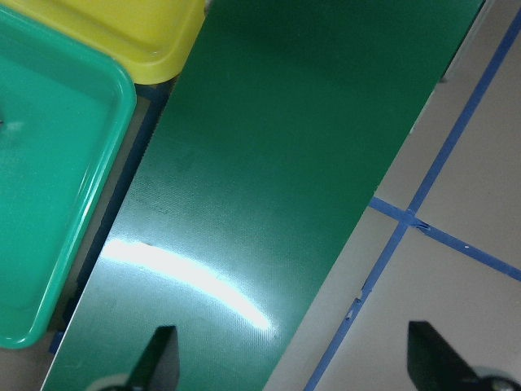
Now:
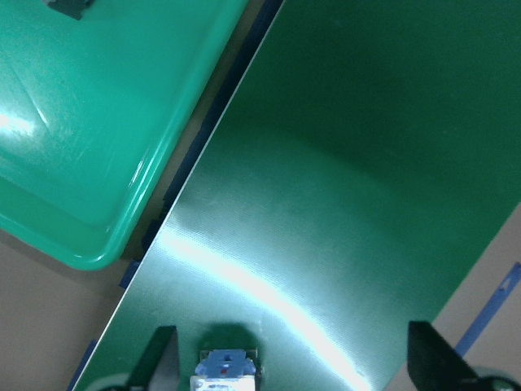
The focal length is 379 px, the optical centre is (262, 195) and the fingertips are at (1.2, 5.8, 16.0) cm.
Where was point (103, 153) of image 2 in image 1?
[19, 254]
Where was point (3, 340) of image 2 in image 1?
out of view
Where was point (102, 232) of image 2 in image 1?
[29, 312]
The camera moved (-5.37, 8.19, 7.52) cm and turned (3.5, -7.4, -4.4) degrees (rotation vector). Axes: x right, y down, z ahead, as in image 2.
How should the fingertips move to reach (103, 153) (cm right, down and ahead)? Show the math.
Same point in image 1: (19, 254)
Lens distortion: small
Without the rotation = (19, 254) rotated by (-3.5, 7.4, 4.4) degrees = (77, 257)
Shift in y = 257 − 153 = 104 px
Pixels from centre = 257 − 195 = 62 px
Depth = (focal length × move down − pixels from centre × move ahead) / shift = (379 × 8.19 − 62 × 7.52) / 104 = (3104.01 − 466.24) / 104 = 2637.77 / 104 = 25.4 cm
Right of the camera = (x − centre x) × depth / focal length = (103 − 262) × 25.4 / 379 = -10.7 cm
Down from the camera = (y − centre y) × depth / focal length = (153 − 195) × 25.4 / 379 = -2.8 cm
Offset = (right, down, depth) − fingertips = (-10.7, -2.8, 25.4) − (1.2, 5.8, 16.0) = (-11.9, -8.6, 9.4) cm
Between the fingers? no
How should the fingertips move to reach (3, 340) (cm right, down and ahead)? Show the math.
Same point in image 1: out of view, so can't triangulate
Estimated depth ≈ 29.4 cm
Right of the camera ≈ -20.2 cm
Down from the camera ≈ 11.4 cm
Offset = (right, down, depth) − fingertips = (-20.2, 11.4, 29.4) − (1.2, 5.8, 16.0) = (-21.4, 5.6, 13.4) cm
Between the fingers? no
